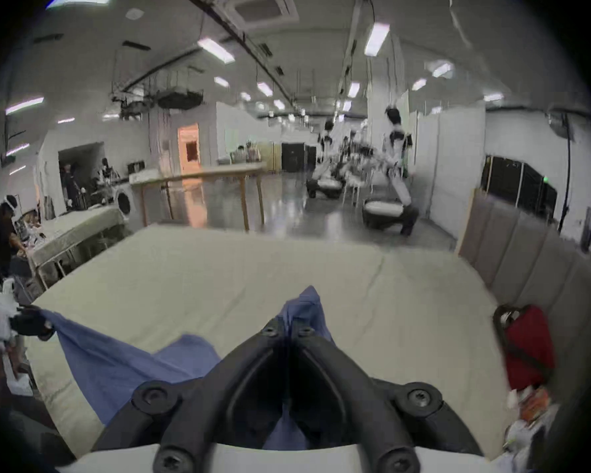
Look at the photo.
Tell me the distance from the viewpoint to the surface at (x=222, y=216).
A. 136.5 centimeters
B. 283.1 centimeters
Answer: B
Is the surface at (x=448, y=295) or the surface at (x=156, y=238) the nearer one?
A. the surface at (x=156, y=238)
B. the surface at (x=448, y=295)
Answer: B
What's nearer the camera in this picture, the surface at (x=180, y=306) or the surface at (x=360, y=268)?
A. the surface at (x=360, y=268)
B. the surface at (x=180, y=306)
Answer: B
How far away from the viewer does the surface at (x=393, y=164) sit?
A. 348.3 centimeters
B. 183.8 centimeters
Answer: B
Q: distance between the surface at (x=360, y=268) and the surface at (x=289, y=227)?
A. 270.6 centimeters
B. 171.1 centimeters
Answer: B
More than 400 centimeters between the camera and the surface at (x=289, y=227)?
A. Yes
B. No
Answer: B
